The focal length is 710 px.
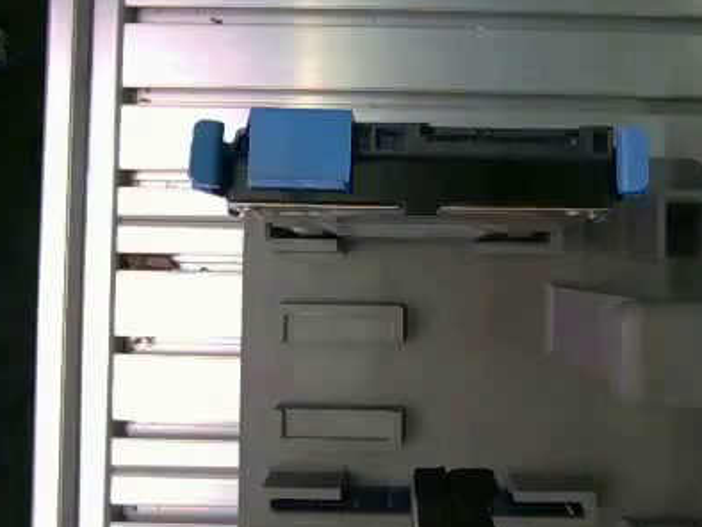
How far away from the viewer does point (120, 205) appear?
346 mm

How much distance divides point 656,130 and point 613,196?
17.5cm

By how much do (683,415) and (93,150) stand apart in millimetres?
305

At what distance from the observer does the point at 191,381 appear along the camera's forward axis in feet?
1.129

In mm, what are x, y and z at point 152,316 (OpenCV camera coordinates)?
(-94, 25, 345)

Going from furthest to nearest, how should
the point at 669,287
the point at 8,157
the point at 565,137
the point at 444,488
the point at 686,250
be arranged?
1. the point at 8,157
2. the point at 669,287
3. the point at 686,250
4. the point at 565,137
5. the point at 444,488

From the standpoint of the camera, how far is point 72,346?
13.81 inches

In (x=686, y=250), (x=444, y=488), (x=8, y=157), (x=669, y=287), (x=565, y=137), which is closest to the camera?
(x=444, y=488)

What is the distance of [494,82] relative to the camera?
0.333m

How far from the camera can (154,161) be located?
345 mm

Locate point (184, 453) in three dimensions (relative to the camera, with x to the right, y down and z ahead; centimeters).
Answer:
(-7.8, 8.9, 34.5)

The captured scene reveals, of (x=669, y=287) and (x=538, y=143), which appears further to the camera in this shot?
(x=669, y=287)

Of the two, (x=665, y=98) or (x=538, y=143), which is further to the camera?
(x=665, y=98)

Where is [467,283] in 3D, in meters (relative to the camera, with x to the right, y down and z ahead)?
(0.054, 0.009, 0.324)

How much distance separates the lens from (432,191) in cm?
18.1

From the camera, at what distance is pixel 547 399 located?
0.323 metres

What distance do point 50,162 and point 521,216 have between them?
24.3 cm

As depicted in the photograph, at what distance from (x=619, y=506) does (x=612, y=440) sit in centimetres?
3.0

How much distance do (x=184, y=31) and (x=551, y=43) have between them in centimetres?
17.7

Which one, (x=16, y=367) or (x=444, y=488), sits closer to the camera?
(x=444, y=488)

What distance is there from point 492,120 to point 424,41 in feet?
0.164

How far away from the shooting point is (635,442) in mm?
321

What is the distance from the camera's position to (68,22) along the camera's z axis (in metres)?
0.345
